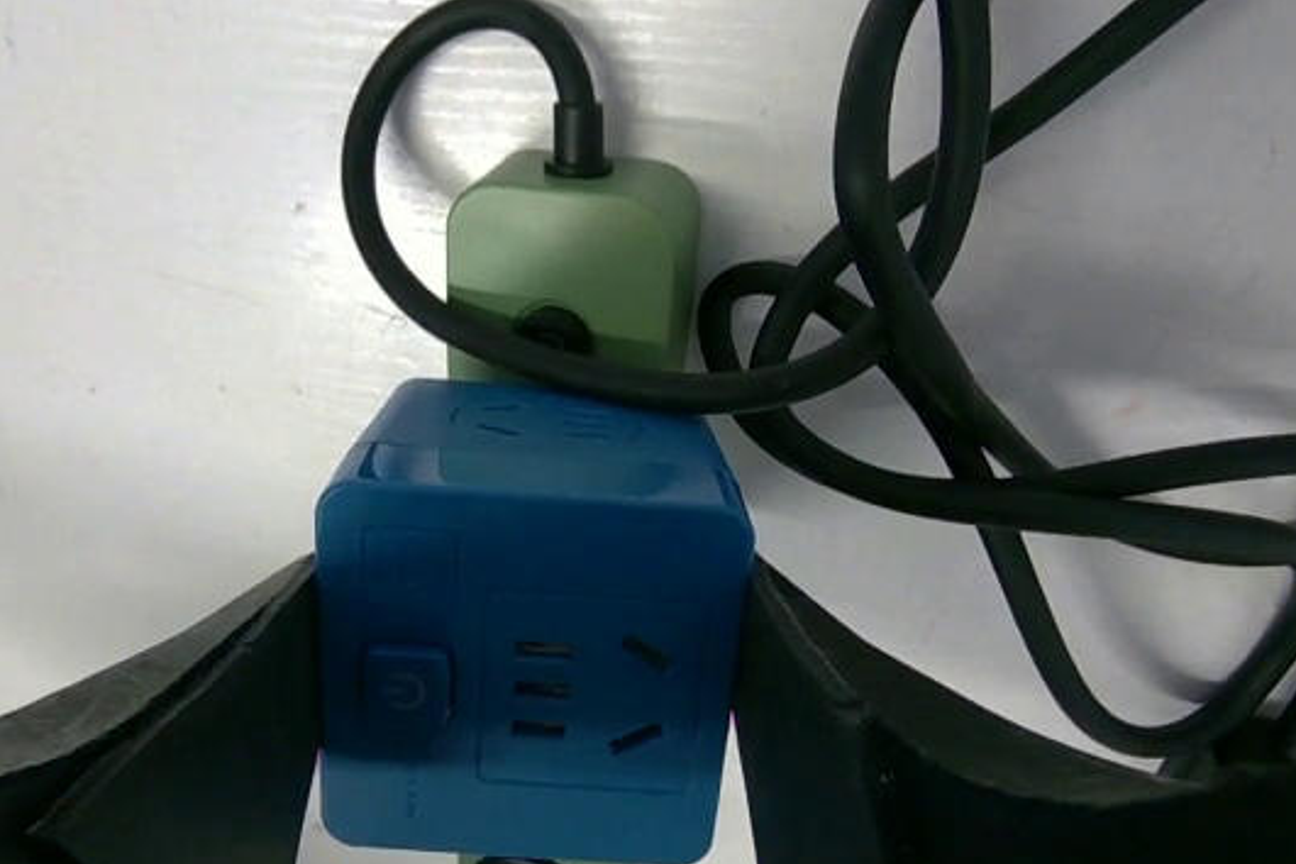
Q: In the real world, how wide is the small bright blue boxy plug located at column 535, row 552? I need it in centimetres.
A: 5.7 centimetres
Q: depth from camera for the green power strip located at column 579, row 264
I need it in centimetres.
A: 17.9 centimetres
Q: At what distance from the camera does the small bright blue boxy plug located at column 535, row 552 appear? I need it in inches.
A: 5.1 inches
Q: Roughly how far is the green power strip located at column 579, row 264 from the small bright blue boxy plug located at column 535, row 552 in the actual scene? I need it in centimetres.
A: 7.1 centimetres
